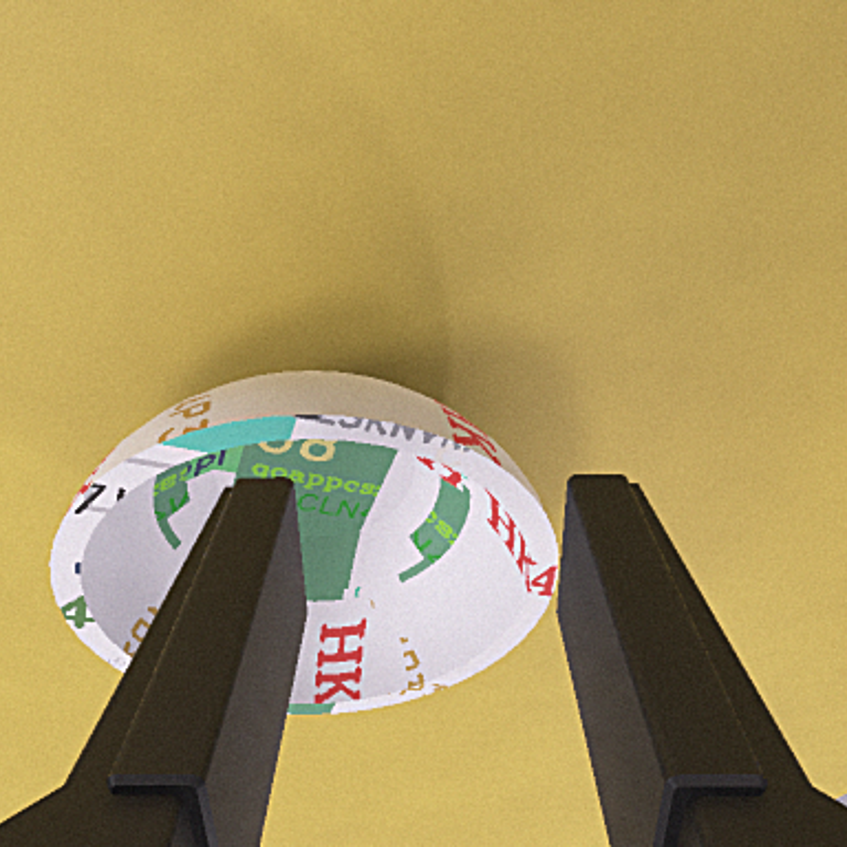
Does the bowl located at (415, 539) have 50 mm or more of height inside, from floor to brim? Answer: No
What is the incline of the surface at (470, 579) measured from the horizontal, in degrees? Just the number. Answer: 61
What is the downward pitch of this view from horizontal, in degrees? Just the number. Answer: 47
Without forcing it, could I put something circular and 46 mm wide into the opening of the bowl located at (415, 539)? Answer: Yes
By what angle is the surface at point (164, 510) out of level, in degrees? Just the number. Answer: 50
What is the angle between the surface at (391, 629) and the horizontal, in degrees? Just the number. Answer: 62
